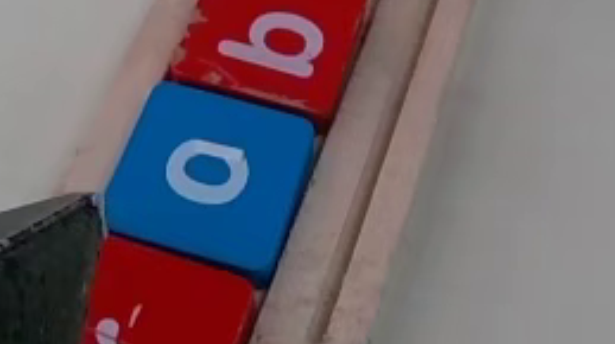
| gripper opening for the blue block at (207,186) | 1.3 inches |
